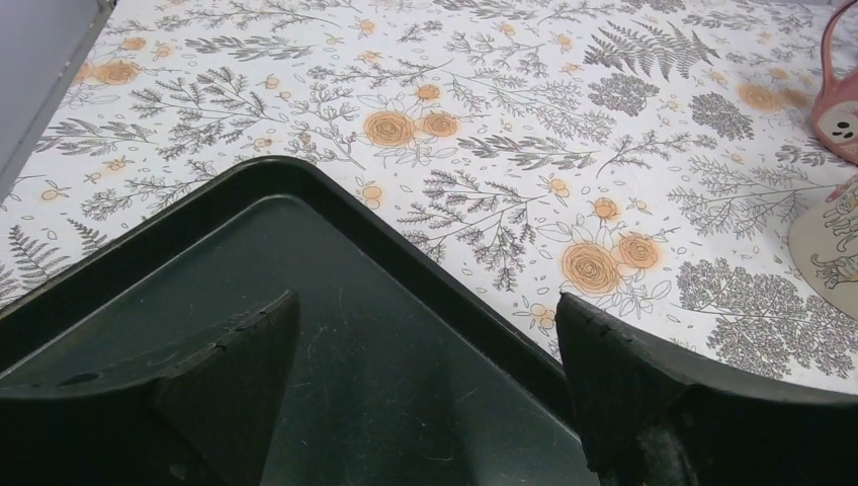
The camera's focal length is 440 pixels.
How much farther forward along the gripper's pointing direction is the pink mug at (835, 105) than the fingertips (cm)? 24.9 centimetres
sideways move needed to align with the pink mug at (835, 105) (cm)? 34.8 centimetres right
How far away is the black tray at (427, 400) from the hand's fingertips (cm)? 10.6 centimetres
